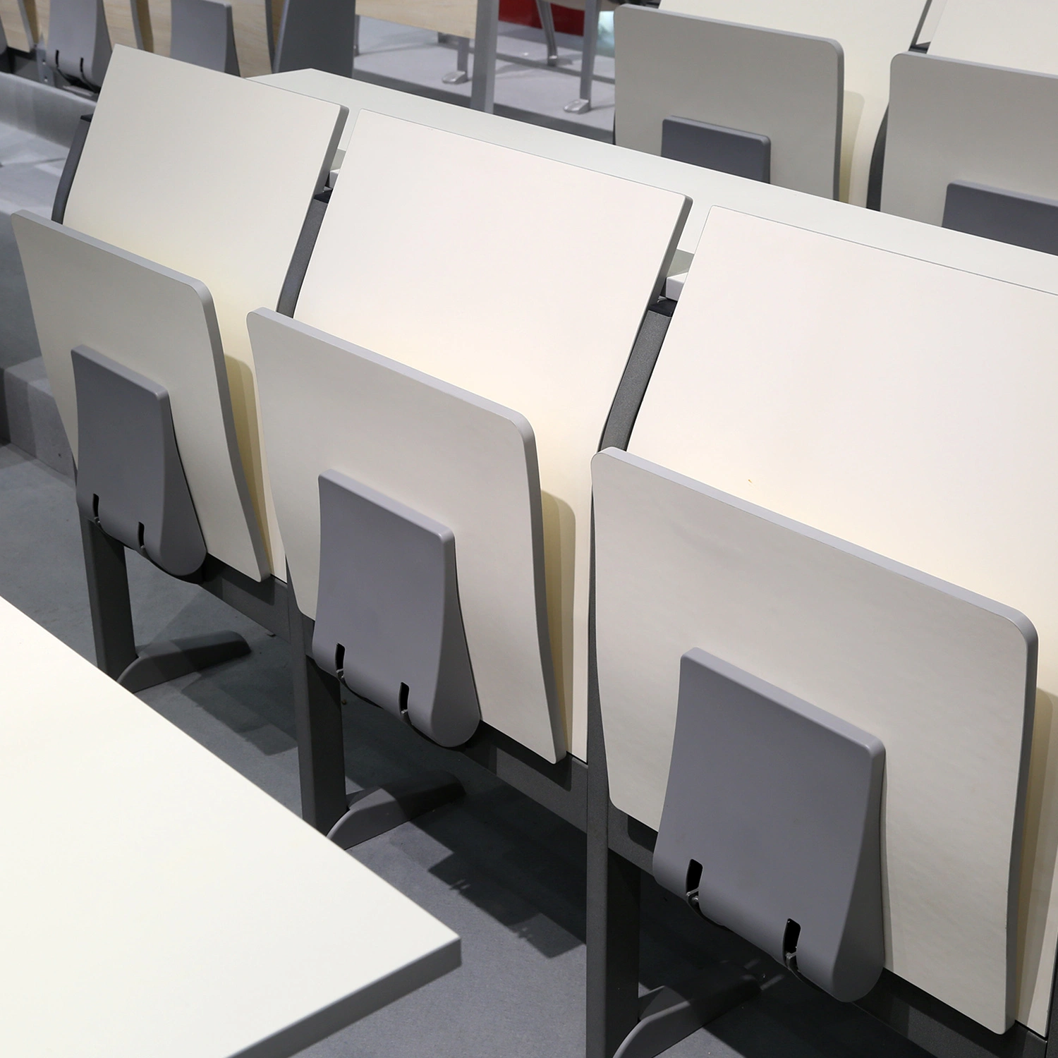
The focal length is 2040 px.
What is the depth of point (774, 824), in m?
2.023
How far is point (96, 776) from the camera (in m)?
1.728
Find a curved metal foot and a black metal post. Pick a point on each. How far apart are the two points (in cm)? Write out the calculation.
Curved metal foot: at (393, 806), depth ≈ 283.8 cm
Black metal post: at (317, 730), depth ≈ 267.1 cm
Offset across the image ≈ 15.1 cm
Depth offset = 283.8 − 267.1 = 16.7 cm
Distance = √(offset across the image² + depth offset²) = √(15.1² + 16.7²) = 22.5 cm
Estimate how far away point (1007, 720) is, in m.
1.848
